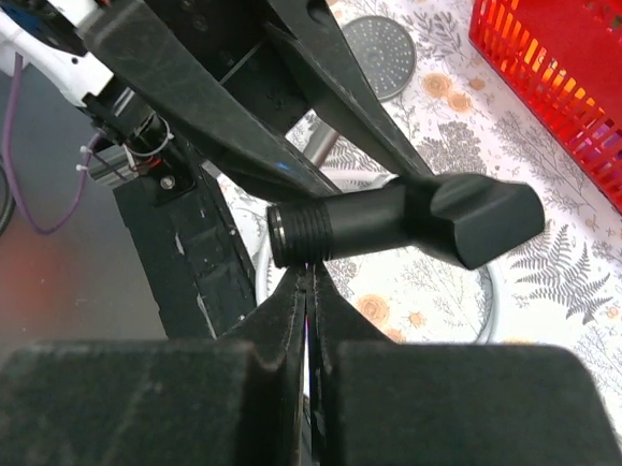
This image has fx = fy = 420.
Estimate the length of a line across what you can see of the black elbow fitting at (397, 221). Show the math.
Physical size ≈ 7.3 cm
Edge pixels: (268, 221), (544, 221)
Size in the image = 544 − 268 = 276 px
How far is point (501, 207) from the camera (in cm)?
9.6
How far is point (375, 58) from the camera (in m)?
0.574
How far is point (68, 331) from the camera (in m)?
0.538
